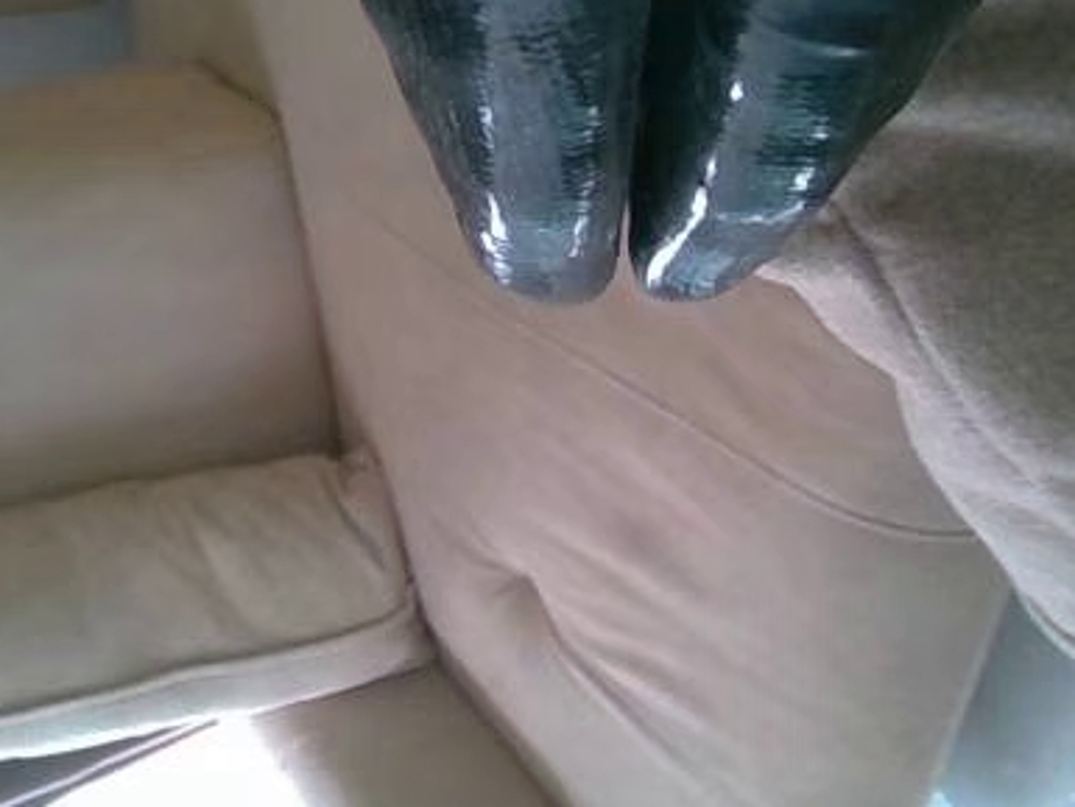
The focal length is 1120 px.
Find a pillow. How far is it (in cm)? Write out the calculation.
Location: (129, 607)
Opposite edges: (92, 488), (142, 729)
Size in pixels = √((142 − 92)² + (729 − 488)²) = 246 px
Real size ≈ 22.3 cm
Depth = focal length × real size / size in pixels = 1120 × 22.3 / 246 = 101.5 cm
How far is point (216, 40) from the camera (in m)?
0.930
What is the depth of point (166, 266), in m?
0.885
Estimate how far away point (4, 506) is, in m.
0.958
